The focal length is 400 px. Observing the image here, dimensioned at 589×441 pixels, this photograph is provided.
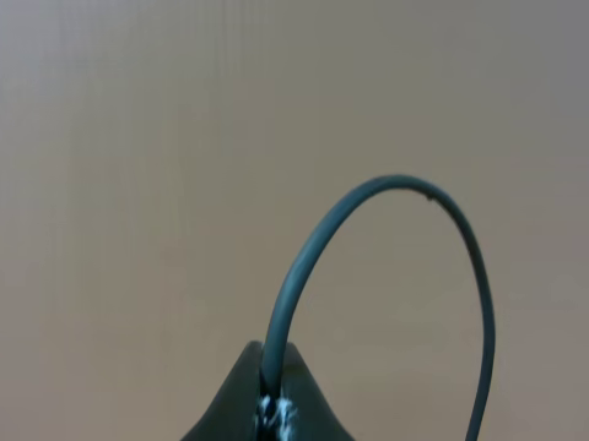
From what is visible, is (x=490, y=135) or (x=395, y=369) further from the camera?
(x=395, y=369)

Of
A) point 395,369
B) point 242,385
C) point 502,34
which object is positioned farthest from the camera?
point 395,369

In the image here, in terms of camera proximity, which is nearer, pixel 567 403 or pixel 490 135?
pixel 490 135

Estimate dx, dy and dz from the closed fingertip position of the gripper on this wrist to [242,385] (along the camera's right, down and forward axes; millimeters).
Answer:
(-4, -5, -25)

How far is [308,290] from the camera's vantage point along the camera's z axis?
32.9 cm

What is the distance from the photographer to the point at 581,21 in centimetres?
30.6

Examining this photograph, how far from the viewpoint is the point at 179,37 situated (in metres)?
0.264

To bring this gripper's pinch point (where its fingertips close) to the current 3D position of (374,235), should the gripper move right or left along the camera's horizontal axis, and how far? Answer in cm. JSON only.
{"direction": "right", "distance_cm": 7.0}

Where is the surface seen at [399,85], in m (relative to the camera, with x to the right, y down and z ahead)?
(0.077, -0.100, 0.298)

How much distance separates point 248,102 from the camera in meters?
0.283

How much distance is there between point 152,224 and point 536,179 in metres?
0.312

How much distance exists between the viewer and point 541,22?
0.302 metres

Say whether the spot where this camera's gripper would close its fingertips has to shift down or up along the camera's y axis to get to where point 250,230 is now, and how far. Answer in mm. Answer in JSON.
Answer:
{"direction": "up", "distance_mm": 26}

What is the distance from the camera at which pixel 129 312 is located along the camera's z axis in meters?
0.310

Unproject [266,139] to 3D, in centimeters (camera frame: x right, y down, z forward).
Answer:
(-2.1, -6.0, 29.2)

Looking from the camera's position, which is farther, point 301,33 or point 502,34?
point 502,34

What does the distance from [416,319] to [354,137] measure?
6.69 inches

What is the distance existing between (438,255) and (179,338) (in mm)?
227

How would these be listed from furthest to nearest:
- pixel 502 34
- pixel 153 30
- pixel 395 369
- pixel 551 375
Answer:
1. pixel 551 375
2. pixel 395 369
3. pixel 502 34
4. pixel 153 30

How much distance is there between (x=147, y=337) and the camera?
318mm

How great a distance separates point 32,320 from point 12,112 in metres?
0.158

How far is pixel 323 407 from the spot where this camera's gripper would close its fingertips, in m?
0.033

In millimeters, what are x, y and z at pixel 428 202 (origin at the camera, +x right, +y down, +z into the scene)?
(108, -14, 326)

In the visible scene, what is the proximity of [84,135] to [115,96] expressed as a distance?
0.036 metres

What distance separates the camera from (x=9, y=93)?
0.255 m

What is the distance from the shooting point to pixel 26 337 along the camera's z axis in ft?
0.989

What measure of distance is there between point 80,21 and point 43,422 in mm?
318
